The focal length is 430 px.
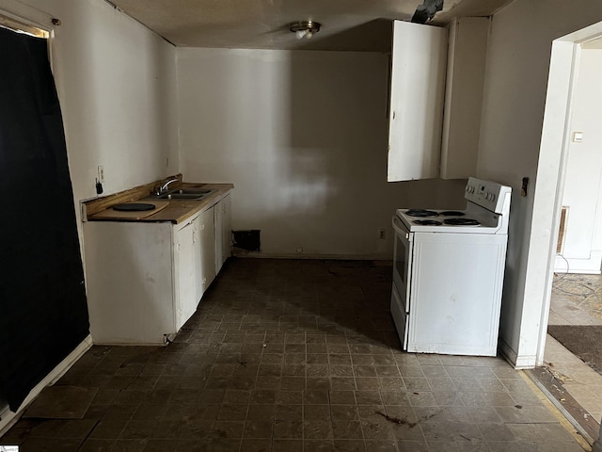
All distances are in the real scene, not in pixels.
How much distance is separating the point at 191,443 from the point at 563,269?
4.24 meters

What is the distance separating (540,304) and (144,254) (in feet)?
8.10

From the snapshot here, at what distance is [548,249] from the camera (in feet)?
8.16

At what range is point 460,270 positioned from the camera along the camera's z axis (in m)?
2.66

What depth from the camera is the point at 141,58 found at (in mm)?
3596

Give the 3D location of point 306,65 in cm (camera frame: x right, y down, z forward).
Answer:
(6, -172, 456)

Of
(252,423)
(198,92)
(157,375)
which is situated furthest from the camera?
(198,92)

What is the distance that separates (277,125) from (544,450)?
373cm

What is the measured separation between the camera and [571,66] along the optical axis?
2.29m

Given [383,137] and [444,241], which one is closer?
[444,241]

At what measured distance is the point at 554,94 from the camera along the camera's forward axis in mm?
2312

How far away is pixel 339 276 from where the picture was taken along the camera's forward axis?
433 cm

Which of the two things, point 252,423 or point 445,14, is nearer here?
point 252,423

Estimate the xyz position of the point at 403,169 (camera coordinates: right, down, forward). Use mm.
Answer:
(785, -438, 3271)

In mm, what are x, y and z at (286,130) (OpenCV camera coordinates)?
(-161, -1052, 4688)

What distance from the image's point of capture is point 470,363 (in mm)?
2664

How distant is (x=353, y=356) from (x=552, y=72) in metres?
2.00

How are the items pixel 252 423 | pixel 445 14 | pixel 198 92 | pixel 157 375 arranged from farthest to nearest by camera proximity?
pixel 198 92 → pixel 445 14 → pixel 157 375 → pixel 252 423

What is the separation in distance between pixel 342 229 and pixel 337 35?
2.04m

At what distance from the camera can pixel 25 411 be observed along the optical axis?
209 cm

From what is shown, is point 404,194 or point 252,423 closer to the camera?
point 252,423

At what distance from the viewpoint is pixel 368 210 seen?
483cm

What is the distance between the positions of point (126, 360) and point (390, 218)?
10.3ft
